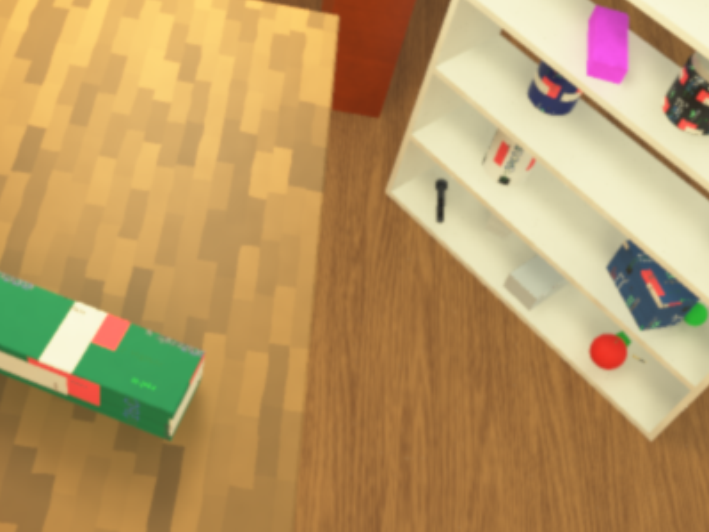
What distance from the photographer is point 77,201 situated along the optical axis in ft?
2.063

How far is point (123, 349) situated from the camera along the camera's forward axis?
0.528 m

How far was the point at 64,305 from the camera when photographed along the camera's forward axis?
538mm

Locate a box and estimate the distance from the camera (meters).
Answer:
[45,340], 0.521 meters

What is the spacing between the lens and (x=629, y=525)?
4.924 feet

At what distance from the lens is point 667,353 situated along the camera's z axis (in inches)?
59.38

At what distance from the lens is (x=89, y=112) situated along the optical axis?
68.0 cm
